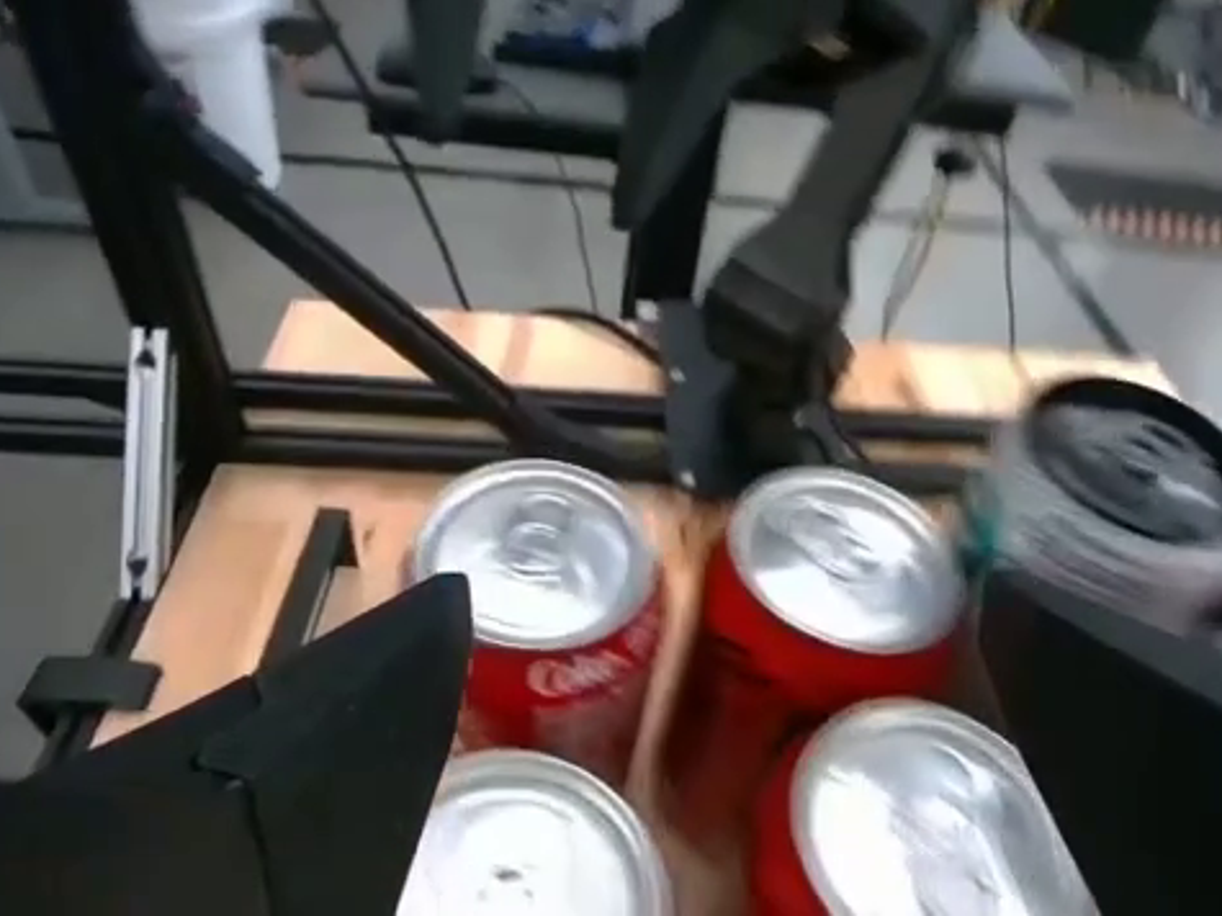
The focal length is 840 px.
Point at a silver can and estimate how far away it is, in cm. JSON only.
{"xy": [1107, 505], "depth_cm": 18.4}
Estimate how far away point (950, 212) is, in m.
2.854
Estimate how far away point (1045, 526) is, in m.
0.186
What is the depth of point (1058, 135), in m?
3.507
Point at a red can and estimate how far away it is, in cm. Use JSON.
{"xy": [832, 577], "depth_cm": 20.0}
